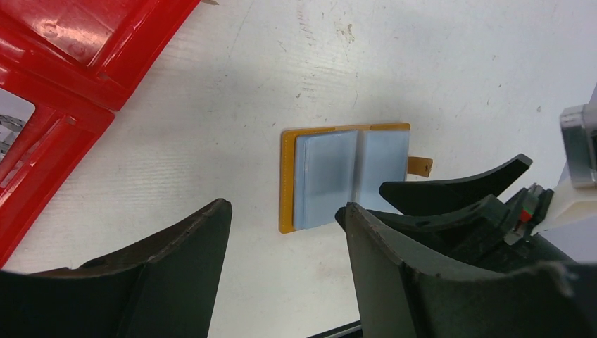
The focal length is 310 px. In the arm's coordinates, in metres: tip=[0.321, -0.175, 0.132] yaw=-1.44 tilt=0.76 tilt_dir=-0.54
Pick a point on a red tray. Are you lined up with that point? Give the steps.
Red tray: at (82, 46)
Spot straight below the gripper: (216, 152)
Offset right in the picture ≈ -0.079 m
Offset up in the picture ≈ 0.079 m
Picture right, in the arm's axes = (cos(yaw), sin(yaw)) = (cos(-1.44), sin(-1.44)) = (0.130, -0.991)
Picture up, in the arm's axes = (-sin(yaw), cos(yaw)) = (0.991, 0.130)
Move = offset right * picture right + offset up * picture up = -0.079 * (0.130, -0.991) + 0.079 * (0.991, 0.130) = (0.068, 0.089) m
Goal = tip + move = (0.321, -0.175) + (0.068, 0.089) = (0.389, -0.086) m
Distance to move = sqrt(0.068^2 + 0.089^2) = 0.112 m
Lined up (within 0.02 m)? 0.112 >= 0.02, so no
